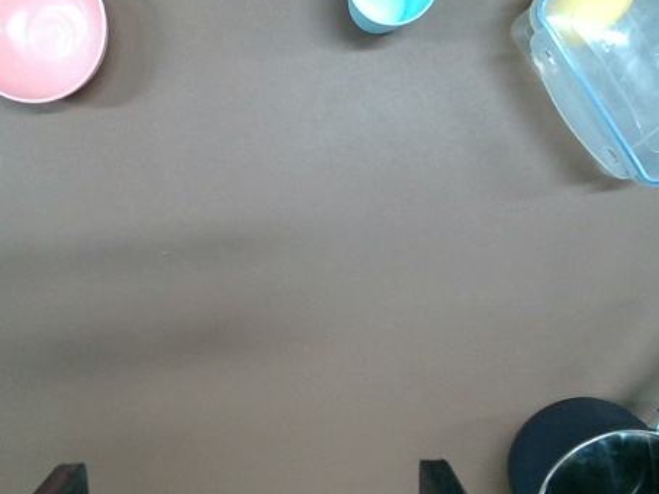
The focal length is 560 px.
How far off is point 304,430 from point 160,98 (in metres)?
0.376

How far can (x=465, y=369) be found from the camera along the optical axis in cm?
60.4

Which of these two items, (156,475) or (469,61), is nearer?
(469,61)

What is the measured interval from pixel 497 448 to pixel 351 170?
344 millimetres

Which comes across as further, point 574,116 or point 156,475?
point 156,475

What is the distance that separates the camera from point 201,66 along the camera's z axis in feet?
1.764

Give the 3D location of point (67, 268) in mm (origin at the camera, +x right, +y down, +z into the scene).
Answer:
(-270, 22, 560)

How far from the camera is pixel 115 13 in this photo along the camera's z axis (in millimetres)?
525

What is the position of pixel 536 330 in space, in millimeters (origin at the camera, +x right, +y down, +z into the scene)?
(217, 88, 602)

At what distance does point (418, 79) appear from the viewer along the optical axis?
1.815 feet

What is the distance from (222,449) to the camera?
603 millimetres

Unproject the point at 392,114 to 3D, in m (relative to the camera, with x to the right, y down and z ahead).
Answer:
(0.061, -0.129, 0.557)

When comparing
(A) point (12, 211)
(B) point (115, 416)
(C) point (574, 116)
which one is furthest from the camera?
(B) point (115, 416)

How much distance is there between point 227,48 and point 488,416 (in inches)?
18.42

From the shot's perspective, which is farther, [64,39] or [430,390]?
[430,390]

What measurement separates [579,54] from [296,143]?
0.260 metres

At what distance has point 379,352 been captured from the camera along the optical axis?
59.5 centimetres

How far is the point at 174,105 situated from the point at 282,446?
0.375m

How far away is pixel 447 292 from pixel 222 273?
0.233 m

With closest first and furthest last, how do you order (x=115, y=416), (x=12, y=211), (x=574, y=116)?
(x=574, y=116)
(x=12, y=211)
(x=115, y=416)

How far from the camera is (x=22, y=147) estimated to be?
21.18 inches

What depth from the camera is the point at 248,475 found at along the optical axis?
60.9cm

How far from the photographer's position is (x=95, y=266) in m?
0.561
